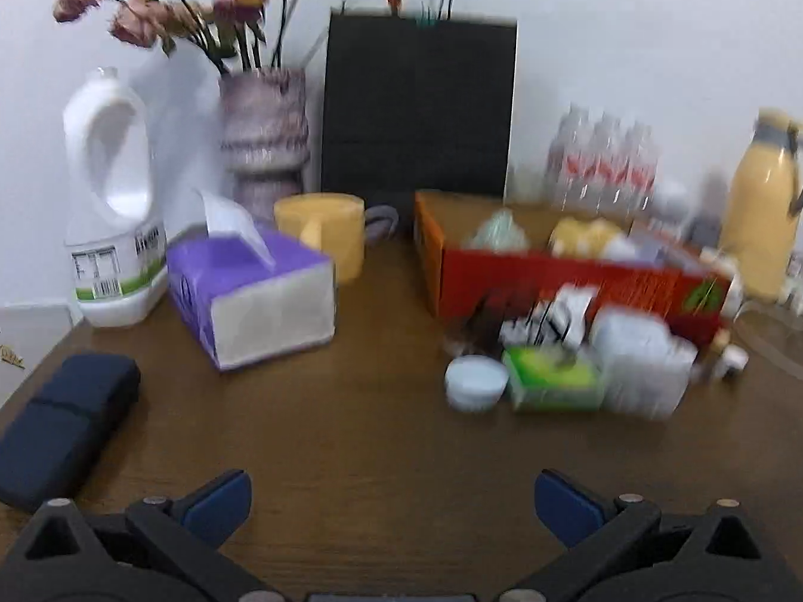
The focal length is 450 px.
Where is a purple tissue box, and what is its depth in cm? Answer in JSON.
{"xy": [253, 298], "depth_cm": 29.1}
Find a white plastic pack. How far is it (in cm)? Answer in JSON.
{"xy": [644, 366], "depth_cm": 27.3}
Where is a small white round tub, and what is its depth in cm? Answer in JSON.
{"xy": [477, 382], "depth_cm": 28.4}
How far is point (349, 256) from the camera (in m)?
0.443
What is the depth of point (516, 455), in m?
0.255
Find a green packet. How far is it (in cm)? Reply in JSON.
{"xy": [555, 378], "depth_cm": 28.7}
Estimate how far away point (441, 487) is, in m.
0.233
